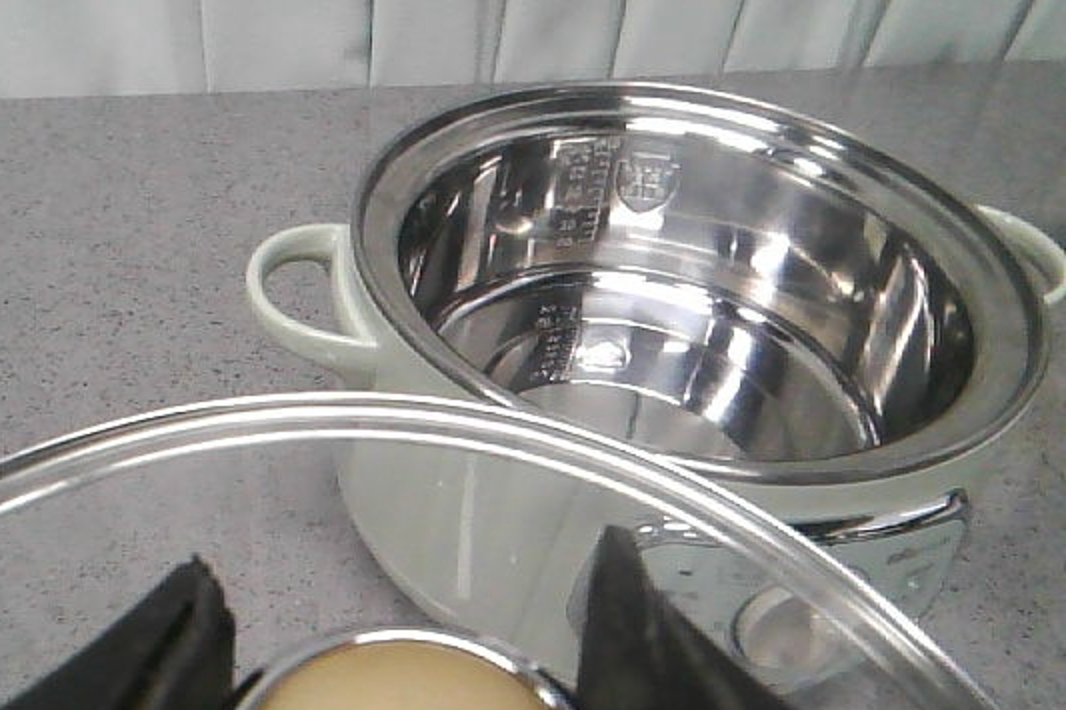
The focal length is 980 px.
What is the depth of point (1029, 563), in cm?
42.2
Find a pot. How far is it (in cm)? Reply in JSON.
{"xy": [695, 275], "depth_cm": 45.0}
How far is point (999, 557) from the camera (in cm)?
42.4
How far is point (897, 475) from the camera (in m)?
0.27
